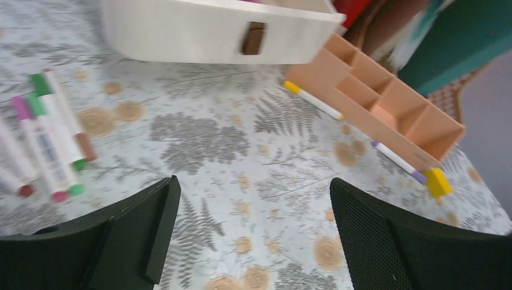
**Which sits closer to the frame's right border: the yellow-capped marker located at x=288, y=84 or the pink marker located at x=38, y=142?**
the yellow-capped marker

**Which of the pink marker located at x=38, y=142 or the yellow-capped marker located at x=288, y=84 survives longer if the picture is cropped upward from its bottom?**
the yellow-capped marker

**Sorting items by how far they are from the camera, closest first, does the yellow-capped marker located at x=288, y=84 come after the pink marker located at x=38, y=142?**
yes

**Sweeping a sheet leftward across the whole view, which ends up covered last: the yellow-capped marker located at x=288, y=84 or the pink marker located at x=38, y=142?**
the pink marker

